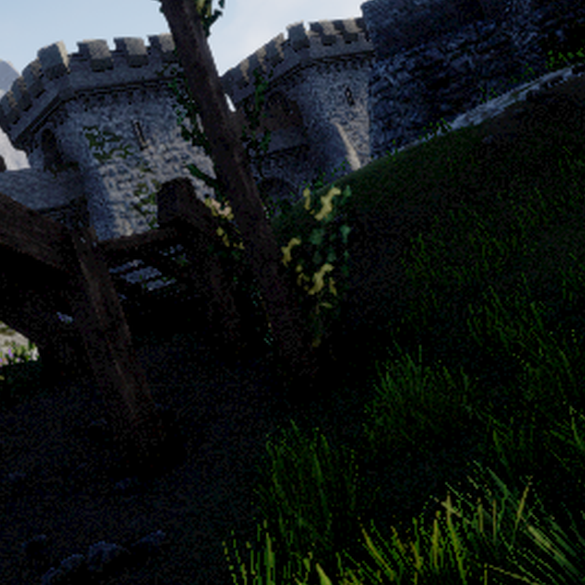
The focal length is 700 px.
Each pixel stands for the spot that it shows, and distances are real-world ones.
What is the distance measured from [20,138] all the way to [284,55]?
2102 cm

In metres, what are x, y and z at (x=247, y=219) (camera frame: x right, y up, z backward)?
(-0.50, 0.87, -7.83)

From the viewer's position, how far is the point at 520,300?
808 cm

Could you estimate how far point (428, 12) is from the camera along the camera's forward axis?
20.4 meters

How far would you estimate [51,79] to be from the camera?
4100 cm

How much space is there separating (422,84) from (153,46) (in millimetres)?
29974

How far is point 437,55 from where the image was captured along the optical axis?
1979 centimetres

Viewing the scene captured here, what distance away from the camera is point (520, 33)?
19001 millimetres

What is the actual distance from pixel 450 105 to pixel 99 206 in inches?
1095

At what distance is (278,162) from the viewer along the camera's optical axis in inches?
2145

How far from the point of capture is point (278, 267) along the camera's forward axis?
7.99 meters

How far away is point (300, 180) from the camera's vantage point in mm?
55754

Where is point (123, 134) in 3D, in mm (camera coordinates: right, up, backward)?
(-10628, 10182, -43394)

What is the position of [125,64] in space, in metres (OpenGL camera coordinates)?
(-10.60, 14.72, -43.54)

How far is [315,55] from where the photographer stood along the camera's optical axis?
53.4 metres
